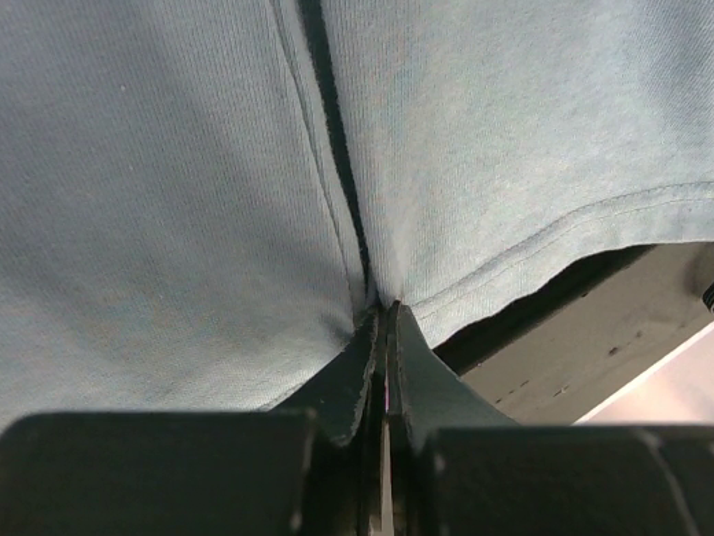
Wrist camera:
Q1. If you measured from the camera, would the point at 661,197 or the point at 225,124 be closer?
A1. the point at 225,124

Q2. please estimate depth for the point at 662,50
Give it in millimetres.
A2. about 133 mm

Q3. The point at 661,197 is how far from the point at 540,157 (millimetres)?
A3. about 59 mm

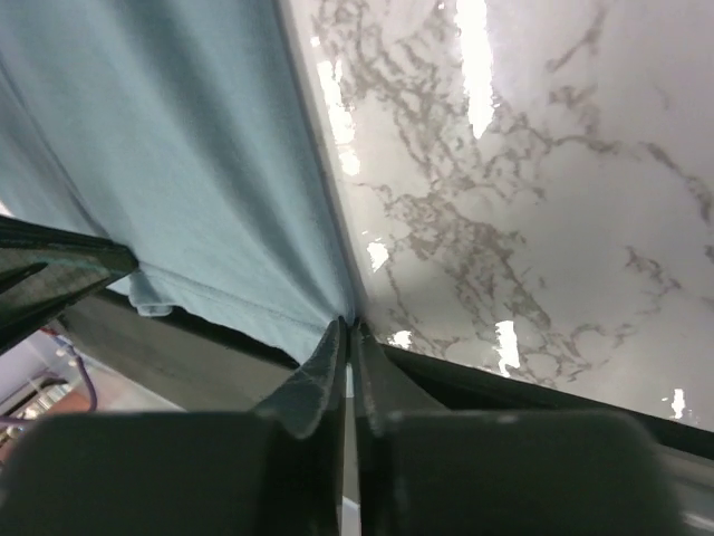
Q4. If you measured from the camera, would the point at 377,150 or the point at 521,116 be closer?
A4. the point at 521,116

Q5. please estimate depth for the point at 559,233
Give it in millimetres.
A5. about 90 mm

Q6. The point at 377,150 is how far from the point at 422,85 (millimetres)?
A6. about 20 mm

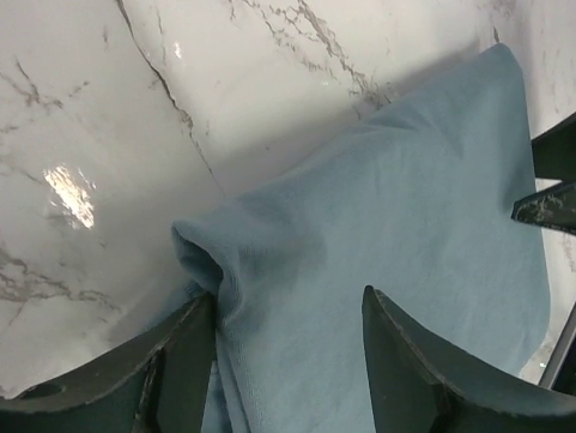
Q7. If you measured from the camera, would the point at 411,161 or the point at 104,277 be closer?
A7. the point at 104,277

Q8. please estimate depth for the point at 206,186
Give it in millimetres.
A8. about 171 mm

Q9. The point at 402,79 is how far from the point at 97,152 (millimetres)?
A9. about 166 mm

